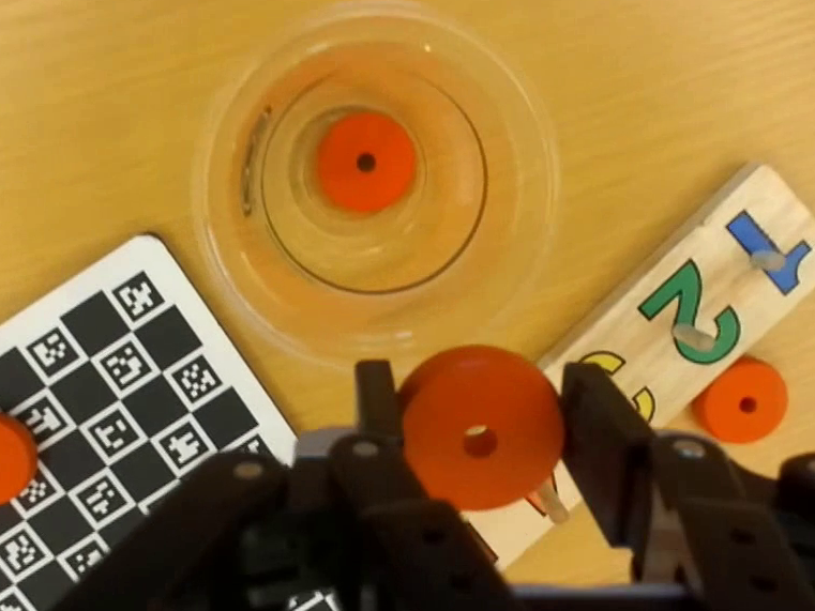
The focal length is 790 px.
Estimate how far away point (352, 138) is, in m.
0.30
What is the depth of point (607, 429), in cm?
14.1
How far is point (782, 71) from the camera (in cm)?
30.4
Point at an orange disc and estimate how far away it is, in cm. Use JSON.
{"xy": [482, 401], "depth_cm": 16.2}
